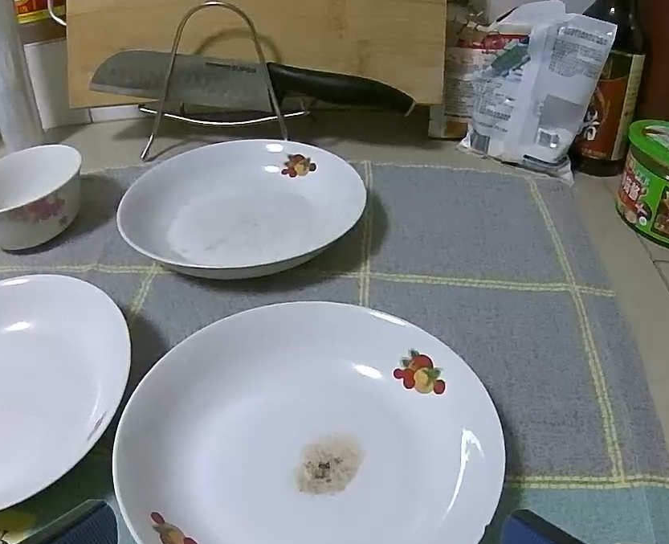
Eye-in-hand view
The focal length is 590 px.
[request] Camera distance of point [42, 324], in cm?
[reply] 35 cm
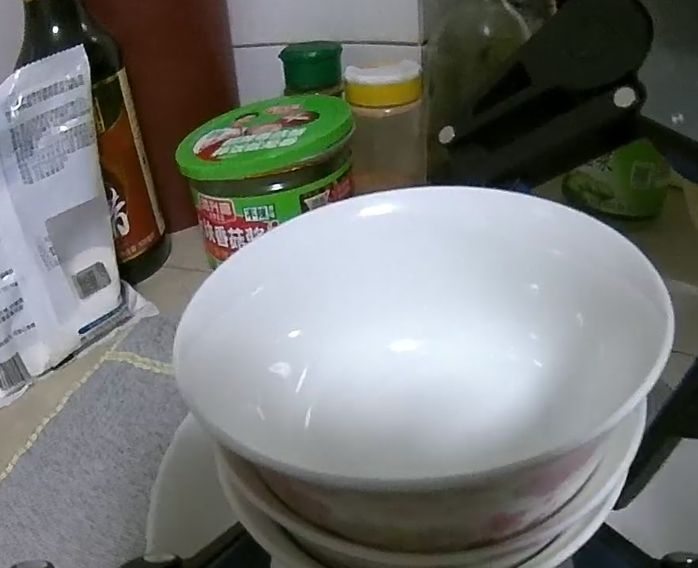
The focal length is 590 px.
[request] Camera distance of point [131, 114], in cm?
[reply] 31 cm
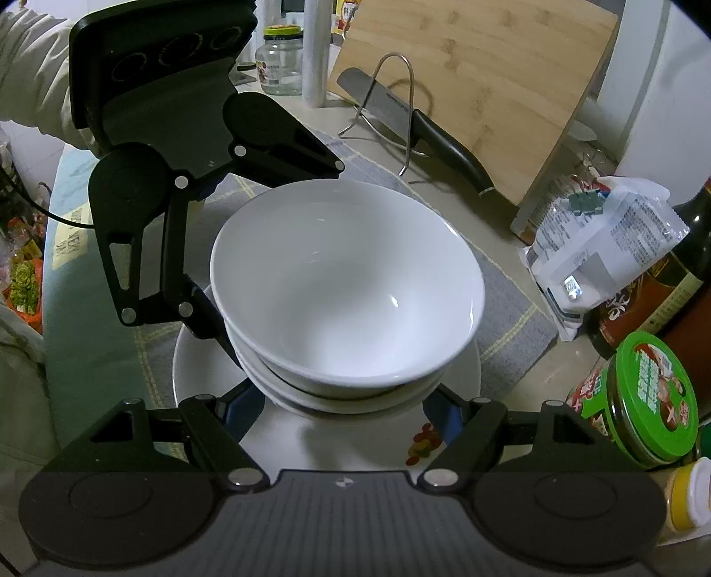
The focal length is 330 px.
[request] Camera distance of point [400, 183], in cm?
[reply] 36 cm
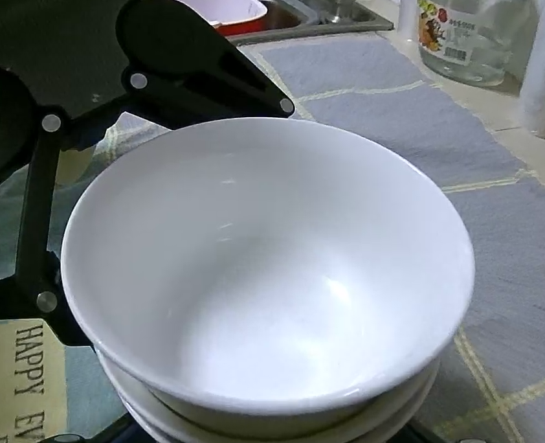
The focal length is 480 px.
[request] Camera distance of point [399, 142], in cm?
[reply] 36 cm
